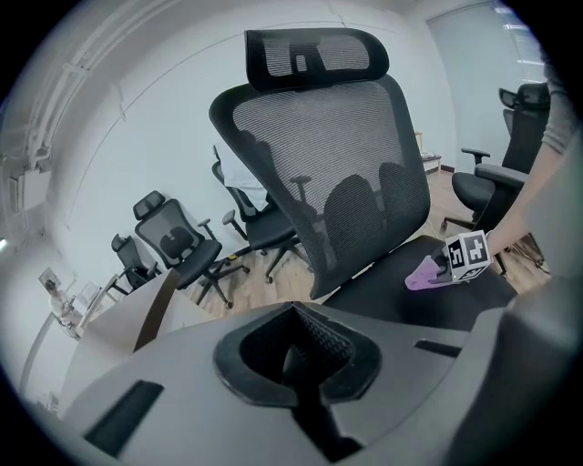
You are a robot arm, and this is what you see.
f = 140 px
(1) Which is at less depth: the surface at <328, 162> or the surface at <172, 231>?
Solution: the surface at <328, 162>
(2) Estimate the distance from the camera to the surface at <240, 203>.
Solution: ~112.4 cm
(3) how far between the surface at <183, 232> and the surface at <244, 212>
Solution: ~68.7 cm
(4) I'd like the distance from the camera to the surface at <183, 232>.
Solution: ~117.6 cm
